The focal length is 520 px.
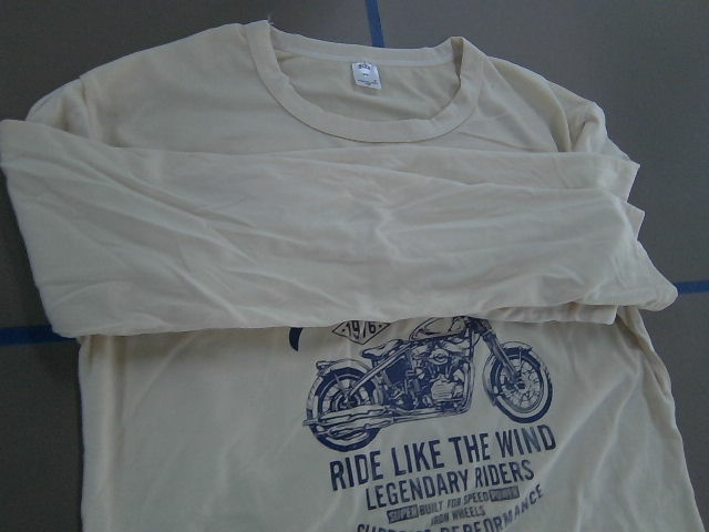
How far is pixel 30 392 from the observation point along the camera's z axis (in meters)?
0.277

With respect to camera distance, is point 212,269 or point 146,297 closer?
point 146,297

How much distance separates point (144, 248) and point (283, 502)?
16.9 centimetres

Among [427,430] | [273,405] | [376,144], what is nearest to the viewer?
[273,405]

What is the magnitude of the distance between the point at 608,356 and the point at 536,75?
0.238 m

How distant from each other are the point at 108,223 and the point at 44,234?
0.113 ft

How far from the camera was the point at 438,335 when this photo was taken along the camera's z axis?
34.9cm

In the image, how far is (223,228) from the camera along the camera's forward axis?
33.2 cm

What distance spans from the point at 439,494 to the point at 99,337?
0.221 meters

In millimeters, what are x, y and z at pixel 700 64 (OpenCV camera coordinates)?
(343, -203, 508)

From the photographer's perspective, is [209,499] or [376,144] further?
[376,144]

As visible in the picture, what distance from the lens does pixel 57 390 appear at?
28.1 centimetres

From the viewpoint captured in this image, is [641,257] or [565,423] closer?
[565,423]

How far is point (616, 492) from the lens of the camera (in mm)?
349

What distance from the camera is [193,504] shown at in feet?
0.913

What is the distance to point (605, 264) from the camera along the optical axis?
0.370 metres

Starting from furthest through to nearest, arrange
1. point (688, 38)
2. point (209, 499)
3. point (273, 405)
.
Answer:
point (688, 38) > point (273, 405) > point (209, 499)

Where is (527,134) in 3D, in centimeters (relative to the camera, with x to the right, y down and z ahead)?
(14.2, -11.0, 42.3)

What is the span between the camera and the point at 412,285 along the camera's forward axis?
344 mm

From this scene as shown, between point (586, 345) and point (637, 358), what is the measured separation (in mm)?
41

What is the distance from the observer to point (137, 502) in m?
0.272

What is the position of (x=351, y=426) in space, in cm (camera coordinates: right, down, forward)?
(-0.2, 9.6, 31.4)

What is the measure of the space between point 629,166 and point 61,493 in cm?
46.3
